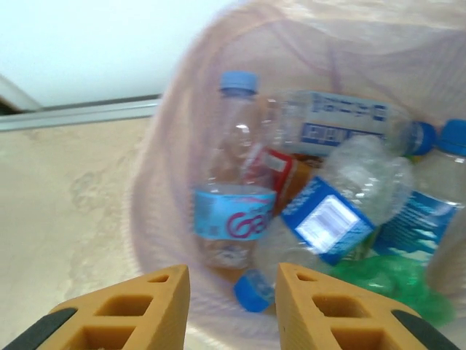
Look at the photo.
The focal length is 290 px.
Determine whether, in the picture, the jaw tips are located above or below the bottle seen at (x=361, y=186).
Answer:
In the picture, the jaw tips are below the bottle seen at (x=361, y=186).
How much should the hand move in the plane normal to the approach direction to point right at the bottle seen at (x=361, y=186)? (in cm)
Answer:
The gripper should go 8.6 cm to the right and 2.3 cm down.
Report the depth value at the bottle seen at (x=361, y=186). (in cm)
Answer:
I'd estimate 19.4 cm.
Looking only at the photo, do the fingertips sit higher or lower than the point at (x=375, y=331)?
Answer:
The fingertips are higher in the photo.
